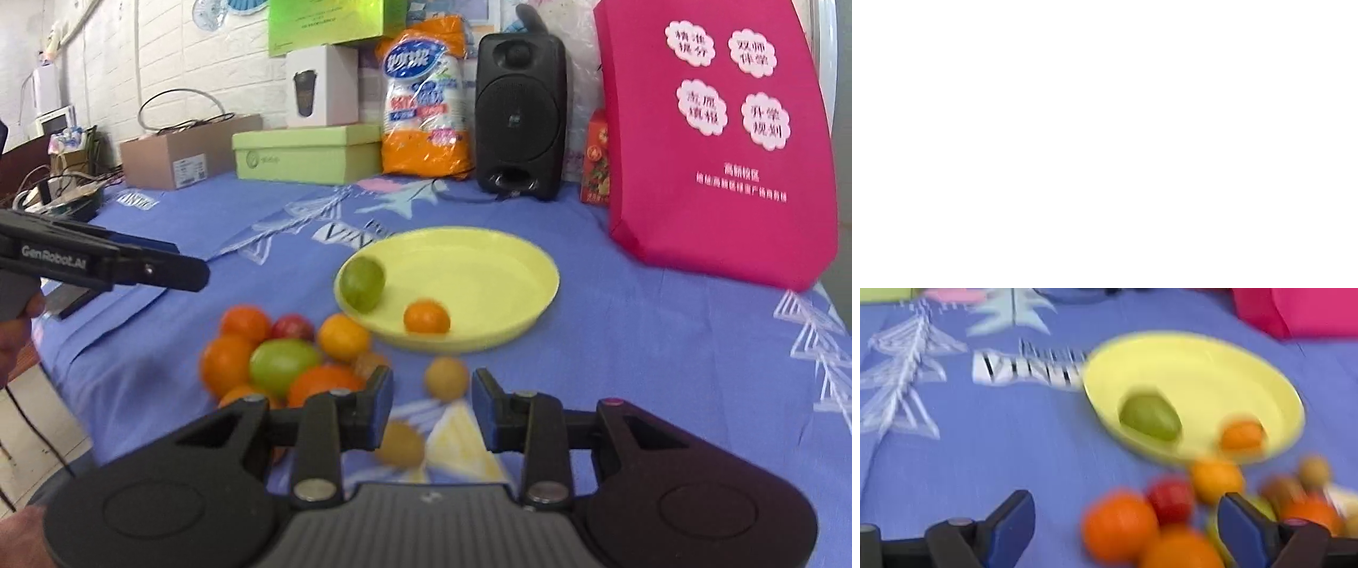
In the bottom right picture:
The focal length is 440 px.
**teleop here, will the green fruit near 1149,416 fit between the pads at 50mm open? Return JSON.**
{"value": true}

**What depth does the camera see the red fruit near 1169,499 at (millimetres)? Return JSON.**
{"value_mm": 243}

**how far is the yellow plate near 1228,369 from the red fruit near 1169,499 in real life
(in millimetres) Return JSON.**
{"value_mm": 217}

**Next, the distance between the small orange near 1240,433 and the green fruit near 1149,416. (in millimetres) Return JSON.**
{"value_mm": 68}

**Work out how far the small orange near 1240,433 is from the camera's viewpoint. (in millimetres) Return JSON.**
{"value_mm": 309}

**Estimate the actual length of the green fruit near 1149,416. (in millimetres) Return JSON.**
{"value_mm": 44}

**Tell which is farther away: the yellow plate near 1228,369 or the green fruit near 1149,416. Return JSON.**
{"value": "yellow plate"}

